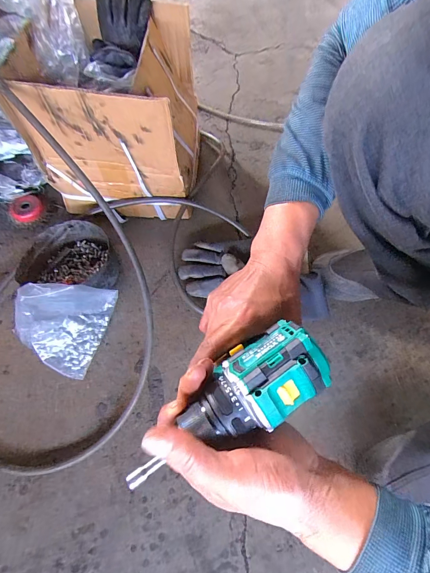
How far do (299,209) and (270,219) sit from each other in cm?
3.3

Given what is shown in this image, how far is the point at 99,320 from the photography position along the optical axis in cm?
54.4

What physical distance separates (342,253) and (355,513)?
0.45m

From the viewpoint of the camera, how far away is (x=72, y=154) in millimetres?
537

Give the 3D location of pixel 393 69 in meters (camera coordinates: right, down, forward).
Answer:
(0.112, -0.136, 0.190)

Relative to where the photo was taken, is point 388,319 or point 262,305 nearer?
point 262,305

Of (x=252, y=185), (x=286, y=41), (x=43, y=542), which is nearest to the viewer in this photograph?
(x=43, y=542)

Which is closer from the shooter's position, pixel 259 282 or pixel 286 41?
pixel 259 282

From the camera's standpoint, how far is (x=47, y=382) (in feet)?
1.69

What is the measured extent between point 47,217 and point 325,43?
1.902 ft

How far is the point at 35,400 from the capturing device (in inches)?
19.78

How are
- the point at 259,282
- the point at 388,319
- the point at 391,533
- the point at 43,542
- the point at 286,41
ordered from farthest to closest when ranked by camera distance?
the point at 286,41, the point at 388,319, the point at 43,542, the point at 259,282, the point at 391,533

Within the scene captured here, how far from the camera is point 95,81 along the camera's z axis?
0.50m

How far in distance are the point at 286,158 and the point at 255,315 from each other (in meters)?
0.18

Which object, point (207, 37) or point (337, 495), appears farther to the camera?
point (207, 37)

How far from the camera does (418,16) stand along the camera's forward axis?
19.0cm

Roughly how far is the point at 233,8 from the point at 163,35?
0.64m

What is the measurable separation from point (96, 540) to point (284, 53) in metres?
1.21

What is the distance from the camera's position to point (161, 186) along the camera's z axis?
57.2 centimetres

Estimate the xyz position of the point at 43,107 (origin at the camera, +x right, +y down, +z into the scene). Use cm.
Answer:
(-24.9, -26.0, 46.1)

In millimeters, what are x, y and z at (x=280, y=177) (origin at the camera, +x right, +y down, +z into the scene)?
(72, -120, 338)

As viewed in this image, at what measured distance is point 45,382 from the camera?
0.51 metres

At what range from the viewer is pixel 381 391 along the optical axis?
500 millimetres
